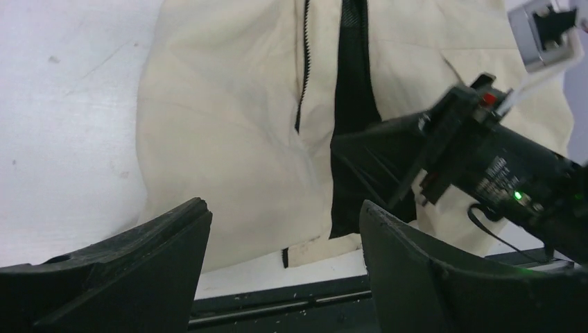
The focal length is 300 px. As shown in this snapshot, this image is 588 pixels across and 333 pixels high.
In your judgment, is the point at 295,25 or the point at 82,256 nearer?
the point at 82,256

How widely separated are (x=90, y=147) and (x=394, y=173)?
0.923 ft

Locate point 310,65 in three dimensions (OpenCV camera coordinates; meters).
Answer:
(0.021, -0.121, 0.345)

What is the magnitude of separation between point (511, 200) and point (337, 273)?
25.3 centimetres

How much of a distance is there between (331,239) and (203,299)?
0.17m

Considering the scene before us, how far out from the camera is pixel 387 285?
0.10 metres

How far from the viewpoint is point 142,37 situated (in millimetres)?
302

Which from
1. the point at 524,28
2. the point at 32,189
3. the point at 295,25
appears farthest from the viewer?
the point at 295,25

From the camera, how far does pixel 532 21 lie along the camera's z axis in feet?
0.58

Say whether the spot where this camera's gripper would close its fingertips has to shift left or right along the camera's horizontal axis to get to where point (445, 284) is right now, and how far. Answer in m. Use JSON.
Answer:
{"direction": "right", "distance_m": 0.037}

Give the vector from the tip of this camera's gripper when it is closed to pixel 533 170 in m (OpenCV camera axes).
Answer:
(0.167, -0.017, 0.049)

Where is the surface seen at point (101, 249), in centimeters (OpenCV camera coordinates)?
(-5.3, 2.2, 8.3)

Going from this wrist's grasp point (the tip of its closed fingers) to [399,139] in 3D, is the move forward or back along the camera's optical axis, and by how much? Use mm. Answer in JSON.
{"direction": "forward", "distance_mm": 80}

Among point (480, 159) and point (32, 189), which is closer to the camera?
point (480, 159)

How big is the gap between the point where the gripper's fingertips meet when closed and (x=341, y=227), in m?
0.28

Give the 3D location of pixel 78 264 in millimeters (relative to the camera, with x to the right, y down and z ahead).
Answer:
(-48, 21, 66)

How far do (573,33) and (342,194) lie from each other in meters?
0.28

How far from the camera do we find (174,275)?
4.23 inches

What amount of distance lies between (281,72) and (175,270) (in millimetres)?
274

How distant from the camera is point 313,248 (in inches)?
15.47

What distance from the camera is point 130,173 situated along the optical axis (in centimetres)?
30.1

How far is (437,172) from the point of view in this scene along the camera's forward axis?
0.736 feet

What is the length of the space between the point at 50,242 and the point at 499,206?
1.253 ft

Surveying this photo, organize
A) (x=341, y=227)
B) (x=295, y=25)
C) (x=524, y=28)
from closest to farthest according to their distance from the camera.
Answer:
(x=524, y=28) < (x=295, y=25) < (x=341, y=227)

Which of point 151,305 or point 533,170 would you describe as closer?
point 151,305

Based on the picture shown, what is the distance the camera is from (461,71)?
389 millimetres

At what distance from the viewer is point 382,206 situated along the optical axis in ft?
0.81
